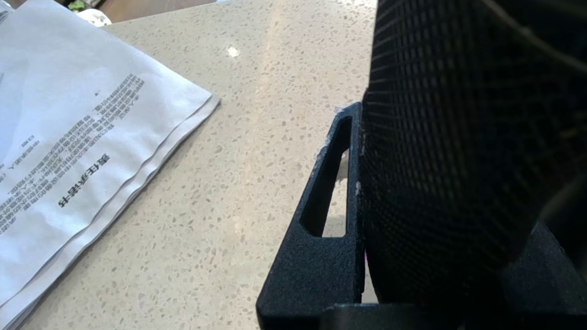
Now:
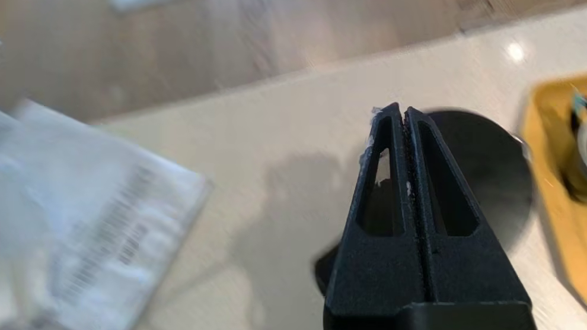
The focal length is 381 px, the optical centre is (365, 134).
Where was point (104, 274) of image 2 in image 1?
[28, 217]
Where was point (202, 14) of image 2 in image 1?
hidden
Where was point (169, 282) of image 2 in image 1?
[111, 249]
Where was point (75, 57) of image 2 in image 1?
hidden
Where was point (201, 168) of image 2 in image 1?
[211, 84]
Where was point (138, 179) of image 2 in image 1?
[126, 93]
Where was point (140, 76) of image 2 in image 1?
hidden
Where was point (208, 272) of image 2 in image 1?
[172, 244]
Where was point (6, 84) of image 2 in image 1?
hidden
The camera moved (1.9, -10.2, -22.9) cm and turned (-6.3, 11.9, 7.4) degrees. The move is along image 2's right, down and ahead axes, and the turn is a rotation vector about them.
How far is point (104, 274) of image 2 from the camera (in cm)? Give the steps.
In image 1: (28, 217)
Lens distortion: small
Without the rotation = (28, 217) rotated by (6.3, -11.9, -7.4) degrees = (-118, 246)
Parallax in x = -118 - 104 = -222 px
Pixels from centre = -118 - 365 = -483 px
Depth = (focal length · move right - pixels from centre · move ahead) / parallax = (381 · 1.9 - (-483) · (-22.9)) / (-222) = (723.9 - 11060.7) / (-222) = -10336.8 / (-222) = 46.6 cm
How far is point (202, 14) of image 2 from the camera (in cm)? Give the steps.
In image 1: hidden, so can't triangulate
Depth by eye ≈ 176.7 cm
